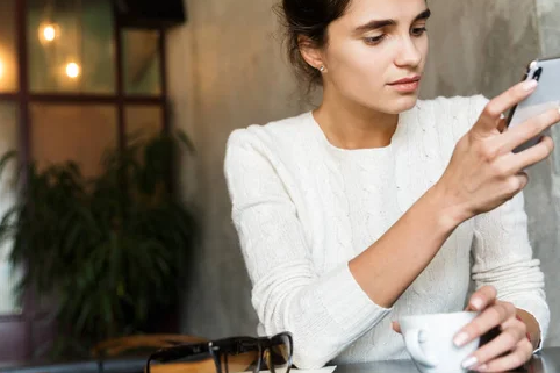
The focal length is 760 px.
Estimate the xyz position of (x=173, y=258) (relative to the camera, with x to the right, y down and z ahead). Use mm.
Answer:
(-738, 500, 5295)

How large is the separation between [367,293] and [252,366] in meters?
0.31

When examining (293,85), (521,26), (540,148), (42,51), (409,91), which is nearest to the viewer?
(540,148)

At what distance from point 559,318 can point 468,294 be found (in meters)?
0.40

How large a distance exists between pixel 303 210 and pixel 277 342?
0.64 metres

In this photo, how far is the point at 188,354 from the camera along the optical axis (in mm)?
854

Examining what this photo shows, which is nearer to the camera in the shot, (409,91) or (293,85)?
(409,91)

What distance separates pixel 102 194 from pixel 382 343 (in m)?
4.08

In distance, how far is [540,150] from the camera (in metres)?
0.91

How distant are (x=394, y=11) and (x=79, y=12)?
5098mm

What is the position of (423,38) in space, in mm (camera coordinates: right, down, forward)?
(273, -281, 1457)

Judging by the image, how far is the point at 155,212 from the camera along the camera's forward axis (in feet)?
17.3

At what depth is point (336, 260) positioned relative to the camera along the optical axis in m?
1.49

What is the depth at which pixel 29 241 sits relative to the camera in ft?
17.0

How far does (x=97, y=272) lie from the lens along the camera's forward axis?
496 centimetres

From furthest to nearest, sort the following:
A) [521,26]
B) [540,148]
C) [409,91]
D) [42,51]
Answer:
[42,51] → [521,26] → [409,91] → [540,148]

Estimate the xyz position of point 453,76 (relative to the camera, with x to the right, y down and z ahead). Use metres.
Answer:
(0.54, -0.35, 2.39)

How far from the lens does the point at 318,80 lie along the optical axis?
1.83 meters

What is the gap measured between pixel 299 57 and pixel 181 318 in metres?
4.34

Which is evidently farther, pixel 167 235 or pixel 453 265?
pixel 167 235

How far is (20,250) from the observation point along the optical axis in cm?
523

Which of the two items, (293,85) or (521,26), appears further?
(293,85)

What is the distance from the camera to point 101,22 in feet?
19.9
